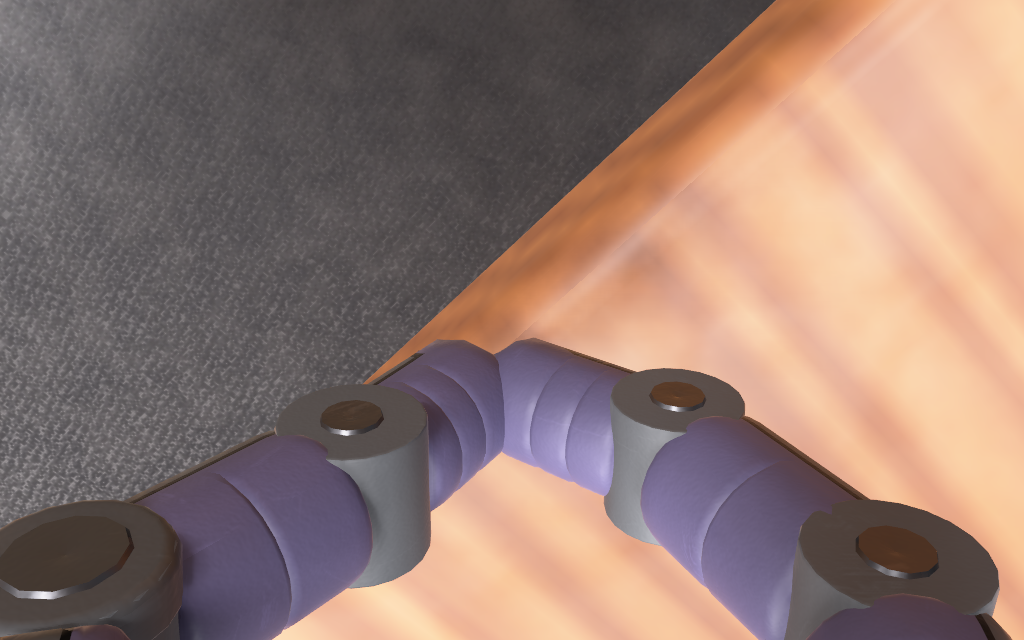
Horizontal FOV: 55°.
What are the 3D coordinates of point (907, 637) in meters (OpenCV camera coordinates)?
(0.032, 0.026, 0.079)

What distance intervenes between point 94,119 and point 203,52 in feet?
0.385

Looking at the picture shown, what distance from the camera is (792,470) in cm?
10.3

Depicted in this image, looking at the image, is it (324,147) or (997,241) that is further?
(324,147)

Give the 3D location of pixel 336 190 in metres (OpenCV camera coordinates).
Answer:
(-0.160, -0.118, 0.893)

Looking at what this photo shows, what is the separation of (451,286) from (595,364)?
81.3 centimetres

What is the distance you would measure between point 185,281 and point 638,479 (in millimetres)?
874

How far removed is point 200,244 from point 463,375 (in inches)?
33.09

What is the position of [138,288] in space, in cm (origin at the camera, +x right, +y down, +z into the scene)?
(-35.4, -3.0, 92.7)

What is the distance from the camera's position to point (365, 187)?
0.893 metres

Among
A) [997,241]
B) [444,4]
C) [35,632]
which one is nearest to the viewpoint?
[35,632]

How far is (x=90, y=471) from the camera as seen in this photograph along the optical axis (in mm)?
1010

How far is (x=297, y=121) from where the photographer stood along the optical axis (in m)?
0.866

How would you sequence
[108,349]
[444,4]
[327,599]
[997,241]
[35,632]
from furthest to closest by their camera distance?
[108,349], [444,4], [997,241], [327,599], [35,632]

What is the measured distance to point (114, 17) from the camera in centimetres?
82.5

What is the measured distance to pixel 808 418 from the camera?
0.535 feet

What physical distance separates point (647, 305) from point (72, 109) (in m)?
0.831

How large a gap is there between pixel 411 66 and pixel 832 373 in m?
0.740

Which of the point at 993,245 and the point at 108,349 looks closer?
the point at 993,245

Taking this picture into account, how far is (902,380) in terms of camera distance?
161mm

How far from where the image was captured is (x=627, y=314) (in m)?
0.154

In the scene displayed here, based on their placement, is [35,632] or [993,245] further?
[993,245]

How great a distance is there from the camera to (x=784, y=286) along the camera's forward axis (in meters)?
0.153
